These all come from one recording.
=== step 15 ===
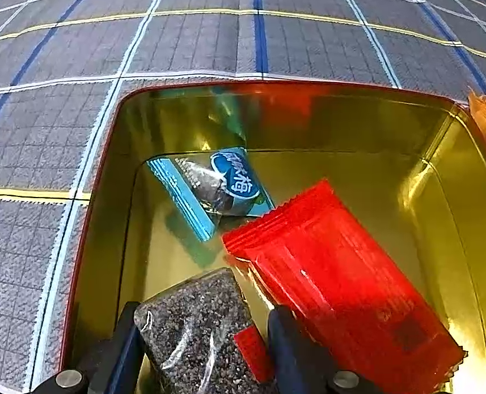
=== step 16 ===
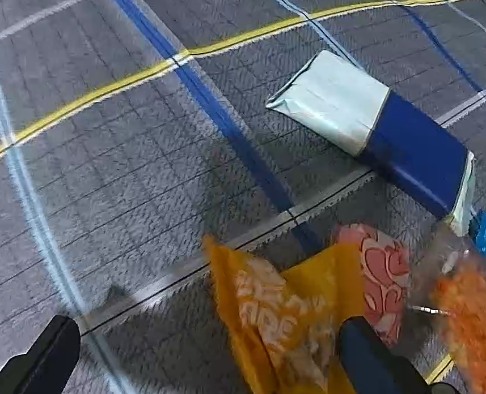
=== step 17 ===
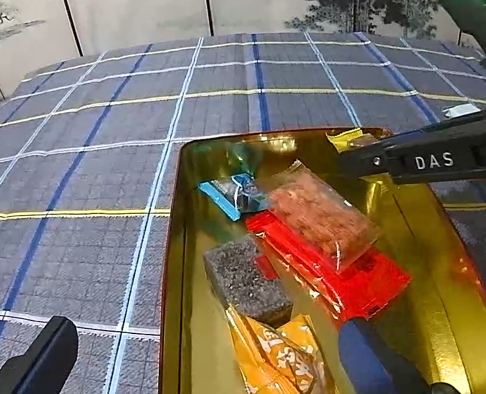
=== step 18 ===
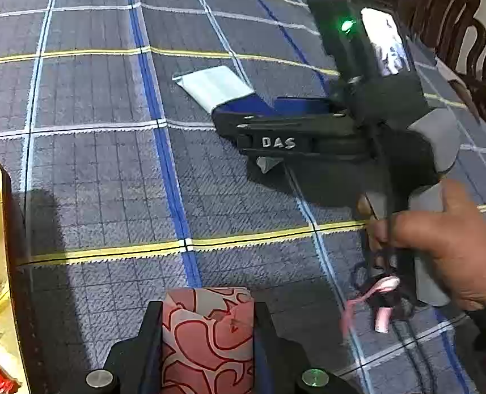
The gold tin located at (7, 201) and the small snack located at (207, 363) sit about 14 centimetres from each other.
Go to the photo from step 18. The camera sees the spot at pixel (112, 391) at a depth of 6 centimetres.
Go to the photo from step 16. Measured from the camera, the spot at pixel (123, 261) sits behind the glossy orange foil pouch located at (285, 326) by 3 centimetres.
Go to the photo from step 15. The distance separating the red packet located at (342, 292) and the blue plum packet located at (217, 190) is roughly 7 centimetres.
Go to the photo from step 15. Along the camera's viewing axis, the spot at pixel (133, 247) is 15 centimetres out.
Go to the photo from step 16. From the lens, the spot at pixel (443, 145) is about 18 centimetres away.
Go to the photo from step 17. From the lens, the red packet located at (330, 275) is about 21 centimetres away.
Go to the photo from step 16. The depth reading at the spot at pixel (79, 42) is 19 centimetres.
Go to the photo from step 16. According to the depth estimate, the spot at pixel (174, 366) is 13 centimetres from the camera.
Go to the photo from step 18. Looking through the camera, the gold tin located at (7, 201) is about 15 centimetres away.
